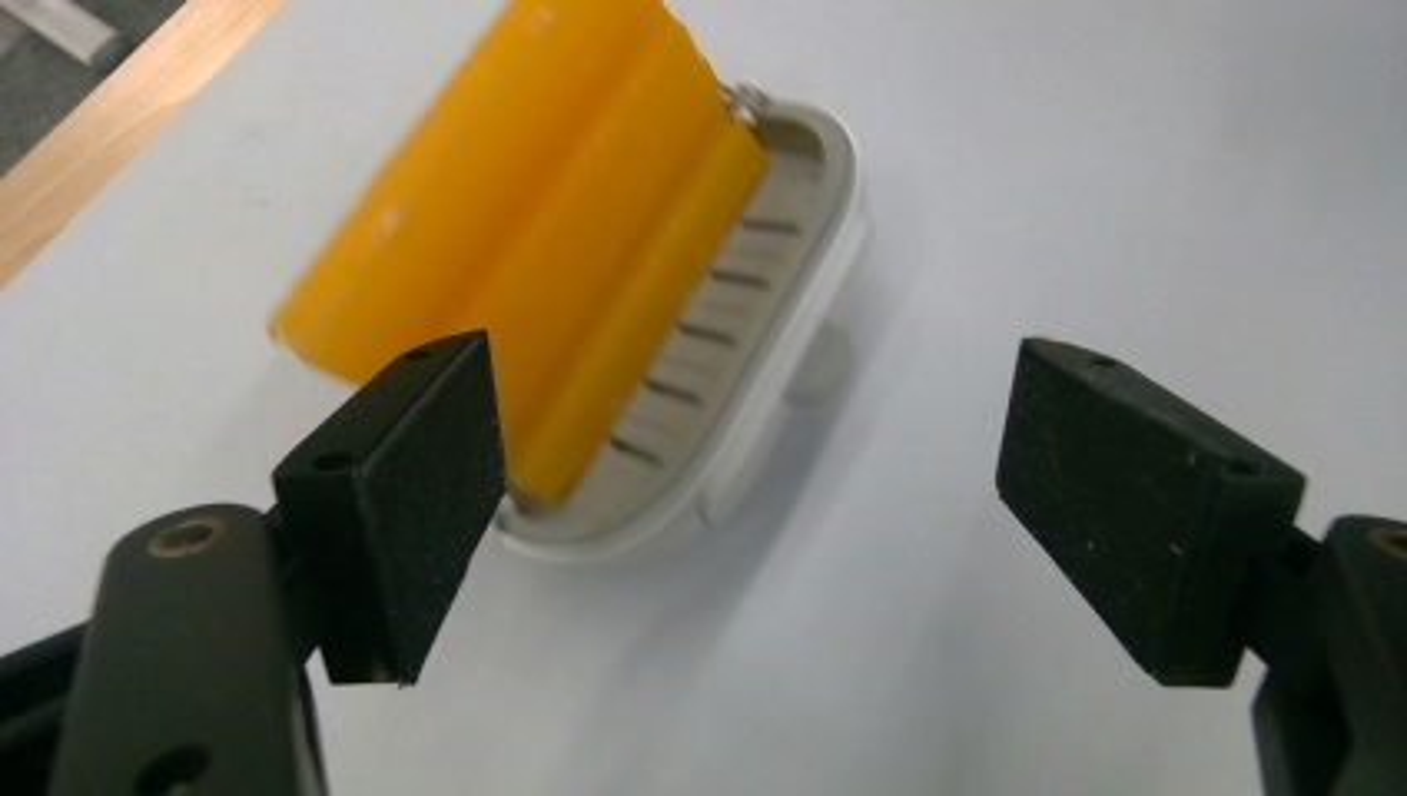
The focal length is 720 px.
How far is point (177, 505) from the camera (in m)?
0.215
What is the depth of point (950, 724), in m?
0.185
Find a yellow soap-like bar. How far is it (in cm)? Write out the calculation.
Position in the image: (535, 230)
Opposite edges: (413, 132), (675, 313)
Size in pixels = sqrt((675 - 413)**2 + (313 - 132)**2) = 318 px
True size ~ 7.1 cm
Depth = focal length * true size / size in pixels = 720 * 7.1 / 318 = 16.1 cm
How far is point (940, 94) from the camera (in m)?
0.238
